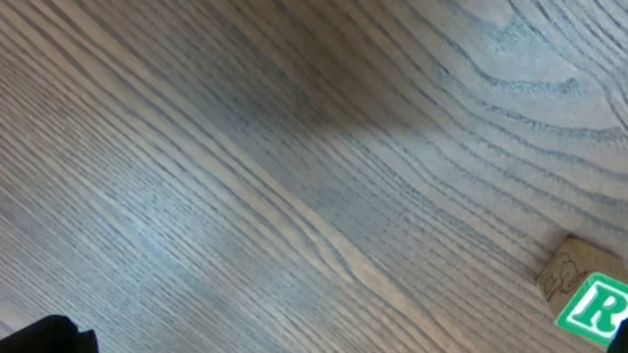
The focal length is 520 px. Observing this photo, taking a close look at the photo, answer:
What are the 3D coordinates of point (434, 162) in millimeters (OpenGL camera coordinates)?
(54, 6, -230)

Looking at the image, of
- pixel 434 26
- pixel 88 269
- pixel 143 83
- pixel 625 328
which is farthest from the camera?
pixel 88 269

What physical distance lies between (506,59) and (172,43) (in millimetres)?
141

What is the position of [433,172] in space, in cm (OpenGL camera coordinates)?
(5.4, 0.2, -23.2)

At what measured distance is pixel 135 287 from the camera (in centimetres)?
27.5

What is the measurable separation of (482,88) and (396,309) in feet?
0.389

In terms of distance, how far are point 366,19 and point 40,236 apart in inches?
7.73

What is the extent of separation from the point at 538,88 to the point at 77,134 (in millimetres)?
208

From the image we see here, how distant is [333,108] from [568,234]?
0.124 meters

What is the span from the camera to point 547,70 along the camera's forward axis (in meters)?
0.209

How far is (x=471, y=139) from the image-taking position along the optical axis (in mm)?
224

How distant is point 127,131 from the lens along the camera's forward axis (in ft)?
0.791

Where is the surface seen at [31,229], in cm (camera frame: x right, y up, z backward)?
(-14.4, -2.7, -26.8)

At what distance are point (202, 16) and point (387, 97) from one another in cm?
8.5

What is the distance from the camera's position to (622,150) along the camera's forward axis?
217 mm

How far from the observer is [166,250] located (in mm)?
264

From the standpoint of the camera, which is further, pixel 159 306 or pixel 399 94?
pixel 159 306

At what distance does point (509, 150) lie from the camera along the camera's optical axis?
224 mm

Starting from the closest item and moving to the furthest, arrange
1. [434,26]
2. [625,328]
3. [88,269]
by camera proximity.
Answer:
[625,328] → [434,26] → [88,269]

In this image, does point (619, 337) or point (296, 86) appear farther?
point (296, 86)

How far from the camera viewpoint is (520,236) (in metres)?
0.239

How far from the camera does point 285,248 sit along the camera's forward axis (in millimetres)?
256

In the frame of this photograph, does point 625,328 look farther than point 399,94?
No
